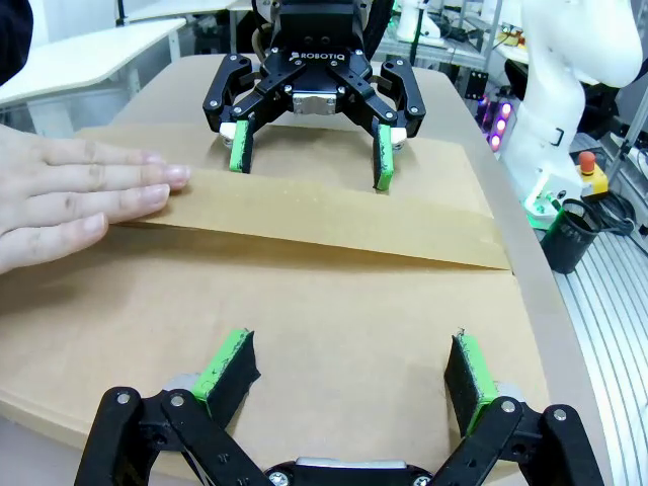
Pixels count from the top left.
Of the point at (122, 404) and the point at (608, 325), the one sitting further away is the point at (608, 325).
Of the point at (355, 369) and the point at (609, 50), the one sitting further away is the point at (609, 50).
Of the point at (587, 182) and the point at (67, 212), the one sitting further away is the point at (587, 182).
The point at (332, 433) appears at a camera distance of 133 millimeters.
